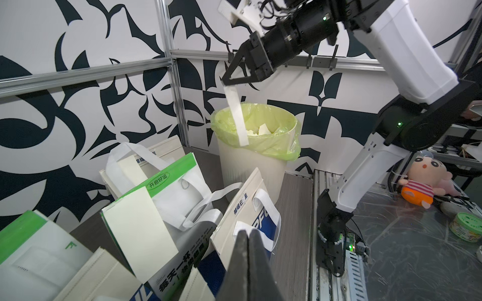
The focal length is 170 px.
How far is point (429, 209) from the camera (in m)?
0.615
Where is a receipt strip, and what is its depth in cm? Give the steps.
Pixel: (236, 114)
Edge pixels: (229, 86), (246, 145)
Apparent span = sqrt((246 - 229)^2 + (145 - 86)^2) = 61 px
Real span ≈ 14.8 cm
Depth = focal length * real span / apparent span = 170 * 14.8 / 61 = 41.2 cm
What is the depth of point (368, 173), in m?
0.375
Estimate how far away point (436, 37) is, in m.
0.478
